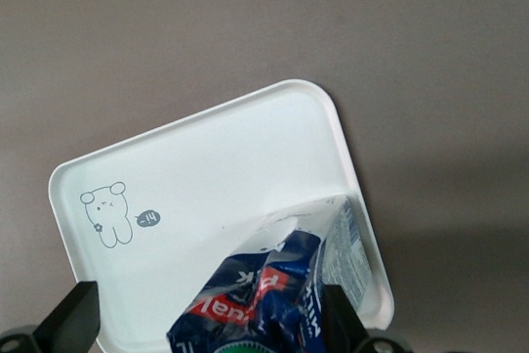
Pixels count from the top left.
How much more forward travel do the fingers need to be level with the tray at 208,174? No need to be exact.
About 18 centimeters along the axis.
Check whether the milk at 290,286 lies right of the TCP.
Yes.
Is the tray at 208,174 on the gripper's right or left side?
The tray at 208,174? left.
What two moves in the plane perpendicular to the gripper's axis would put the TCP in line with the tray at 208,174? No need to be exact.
The gripper should go 1 centimeter to the left and 2 centimeters up.
